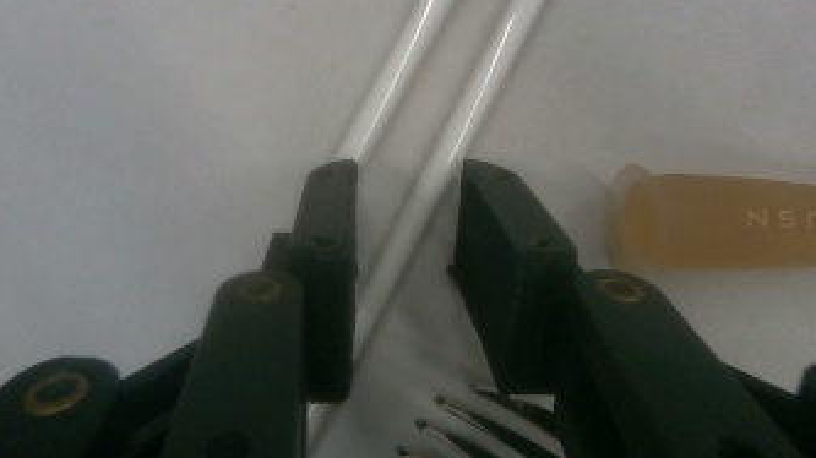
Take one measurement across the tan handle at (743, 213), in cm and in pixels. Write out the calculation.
Actual span ≈ 1.6 cm
Edge pixels: (743, 180), (743, 268)
Apparent span = 268 - 180 = 88 px
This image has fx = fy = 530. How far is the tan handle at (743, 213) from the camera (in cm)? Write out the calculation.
Depth = focal length · actual span / apparent span = 530 · 1.6 / 88 = 9.6 cm
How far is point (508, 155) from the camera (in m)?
0.113
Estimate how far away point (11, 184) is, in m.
0.116
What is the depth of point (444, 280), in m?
0.111
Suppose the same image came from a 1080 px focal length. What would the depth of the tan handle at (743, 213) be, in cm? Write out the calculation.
Depth = focal length · actual span / apparent span = 1080 · 1.6 / 88 = 19.6 cm
